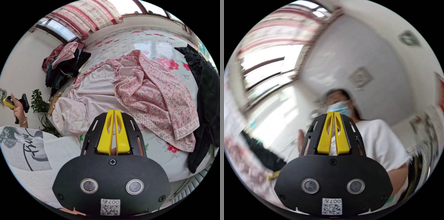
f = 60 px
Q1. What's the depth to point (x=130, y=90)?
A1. about 0.194 m

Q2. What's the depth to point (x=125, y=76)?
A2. about 0.210 m

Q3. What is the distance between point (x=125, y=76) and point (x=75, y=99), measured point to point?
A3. about 0.369 m

